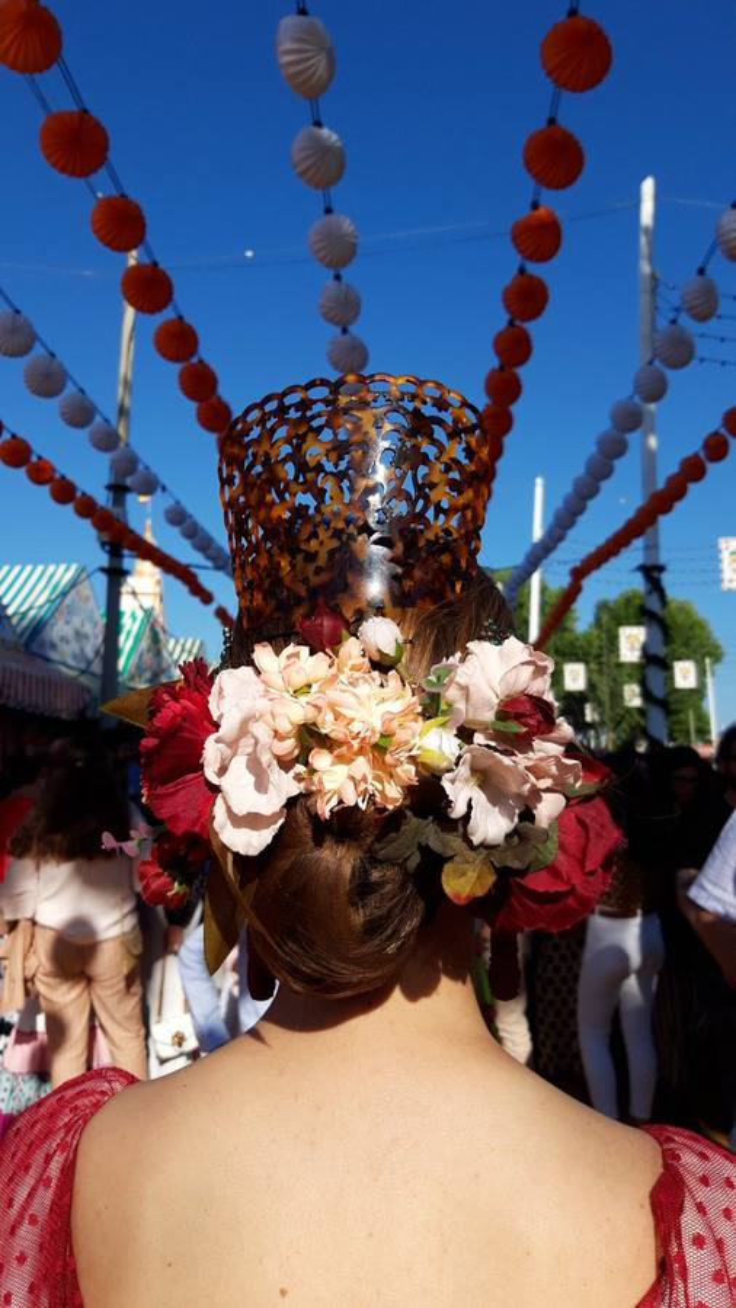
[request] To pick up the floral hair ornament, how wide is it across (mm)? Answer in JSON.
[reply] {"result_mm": 248}
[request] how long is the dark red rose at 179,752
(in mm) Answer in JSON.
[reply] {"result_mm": 96}
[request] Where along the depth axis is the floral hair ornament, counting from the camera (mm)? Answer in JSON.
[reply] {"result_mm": 746}
